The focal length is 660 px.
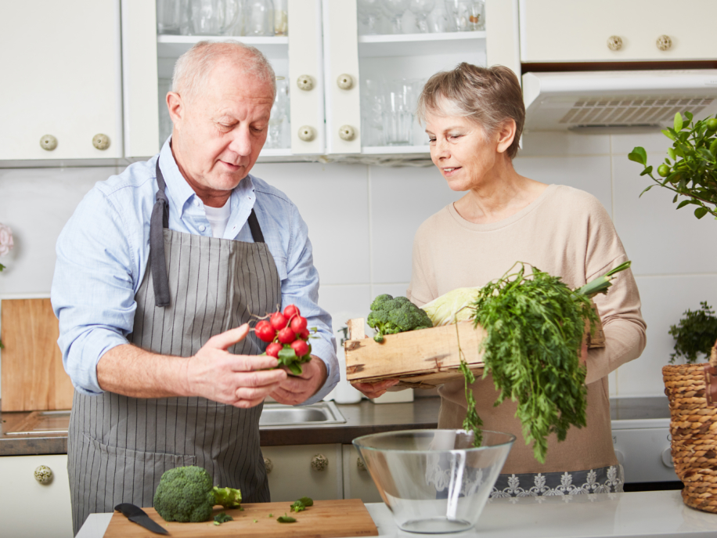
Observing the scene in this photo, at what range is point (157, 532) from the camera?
0.95m

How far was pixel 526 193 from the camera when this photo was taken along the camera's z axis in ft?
4.97

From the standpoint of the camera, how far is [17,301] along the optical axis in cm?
219

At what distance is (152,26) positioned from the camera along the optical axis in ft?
6.48

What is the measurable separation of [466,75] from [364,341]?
70 centimetres

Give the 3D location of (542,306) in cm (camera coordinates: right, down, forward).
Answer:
(24, 5, 87)

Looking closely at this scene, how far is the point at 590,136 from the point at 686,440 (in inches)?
61.6

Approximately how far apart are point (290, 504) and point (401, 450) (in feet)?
0.97

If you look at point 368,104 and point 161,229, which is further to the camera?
point 368,104

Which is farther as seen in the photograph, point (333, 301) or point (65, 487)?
point (333, 301)

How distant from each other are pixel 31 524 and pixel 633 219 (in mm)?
2149

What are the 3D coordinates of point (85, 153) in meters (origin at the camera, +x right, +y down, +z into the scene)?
(-0.81, -0.34, 1.97)

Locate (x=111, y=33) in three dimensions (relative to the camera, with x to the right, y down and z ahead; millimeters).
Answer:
(-731, -698, 1963)

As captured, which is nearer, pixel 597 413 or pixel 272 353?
pixel 272 353

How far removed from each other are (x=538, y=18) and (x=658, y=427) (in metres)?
1.28

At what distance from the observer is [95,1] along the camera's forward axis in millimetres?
1964

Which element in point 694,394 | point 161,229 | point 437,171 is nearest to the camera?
point 694,394

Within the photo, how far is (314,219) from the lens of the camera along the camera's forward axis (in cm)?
234

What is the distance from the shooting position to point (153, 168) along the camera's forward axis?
1378 mm

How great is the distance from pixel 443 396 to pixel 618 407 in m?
1.02

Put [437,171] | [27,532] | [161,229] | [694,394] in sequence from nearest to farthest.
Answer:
[694,394] < [161,229] < [27,532] < [437,171]

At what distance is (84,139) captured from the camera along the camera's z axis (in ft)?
6.45

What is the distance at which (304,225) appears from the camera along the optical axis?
1.50 meters
